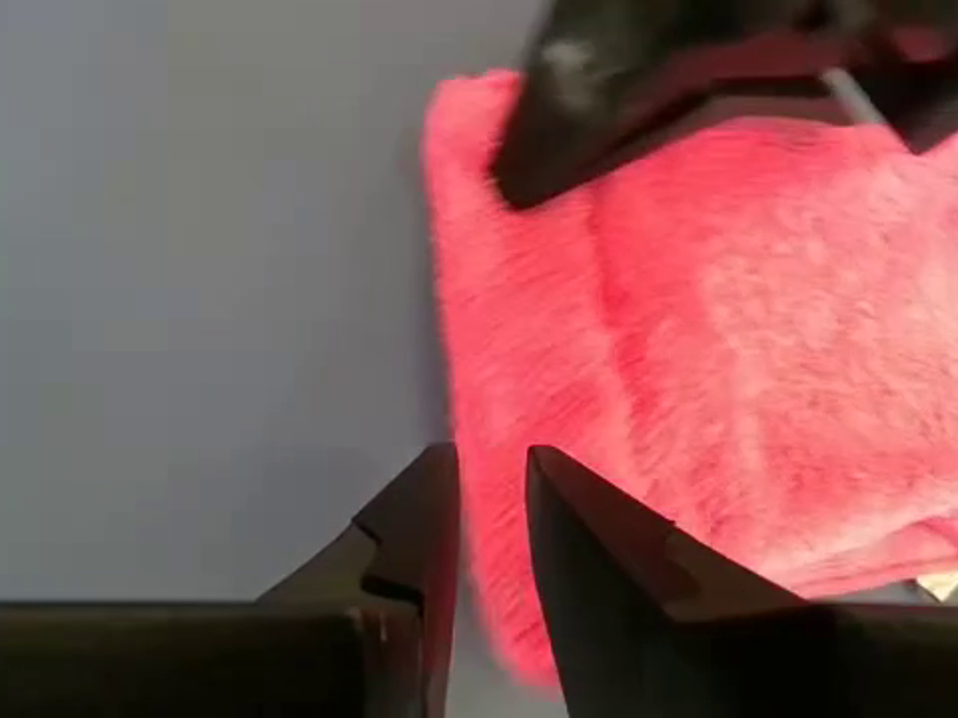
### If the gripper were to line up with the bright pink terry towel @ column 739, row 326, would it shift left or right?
right

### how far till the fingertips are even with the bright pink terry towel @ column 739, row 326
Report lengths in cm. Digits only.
7.6

